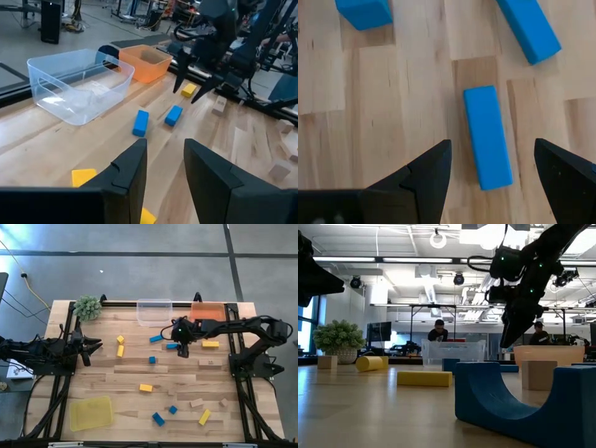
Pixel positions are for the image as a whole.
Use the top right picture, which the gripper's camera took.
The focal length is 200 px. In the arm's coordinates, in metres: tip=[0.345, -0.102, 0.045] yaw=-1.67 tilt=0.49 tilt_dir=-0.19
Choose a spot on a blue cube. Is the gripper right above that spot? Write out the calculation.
Blue cube: at (365, 12)
Spot straight below the gripper: (488, 144)
Gap right in the picture ≈ -0.091 m
Gap up in the picture ≈ 0.096 m
Picture right, in the arm's axes = (cos(yaw), sin(yaw)) = (cos(-1.67), sin(-1.67)) = (-0.099, -0.995)
Picture up, in the arm's axes = (-sin(yaw), cos(yaw)) = (0.995, -0.099)
Move = gap right × picture right + gap up × picture up = -0.091 × (-0.099, -0.995) + 0.096 × (0.995, -0.099) = (0.105, 0.081) m
Goal = tip + move = (0.345, -0.102) + (0.105, 0.081) = (0.450, -0.021) m
Distance to move = √(0.105² + 0.081²) = 0.133 m
Lined up (within 0.02 m)? 0.133 ≥ 0.02, so no
